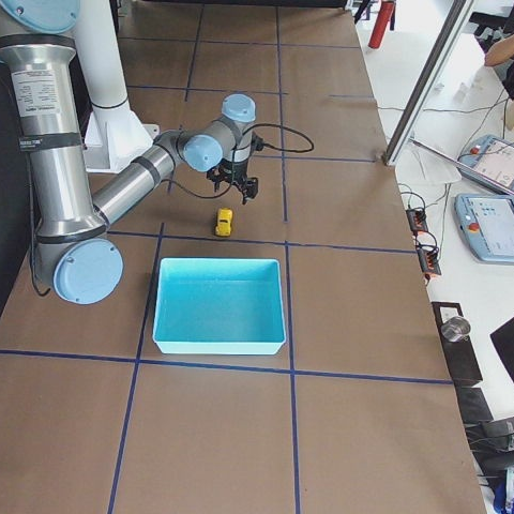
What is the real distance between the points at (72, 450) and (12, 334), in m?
0.354
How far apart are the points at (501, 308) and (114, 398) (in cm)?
118.0
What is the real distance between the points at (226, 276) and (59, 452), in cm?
60.3
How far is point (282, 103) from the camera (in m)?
1.657
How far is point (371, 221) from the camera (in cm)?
129.3
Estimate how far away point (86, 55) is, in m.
1.138
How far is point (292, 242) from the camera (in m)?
1.244
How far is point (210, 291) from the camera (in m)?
1.130
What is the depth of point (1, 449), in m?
0.909
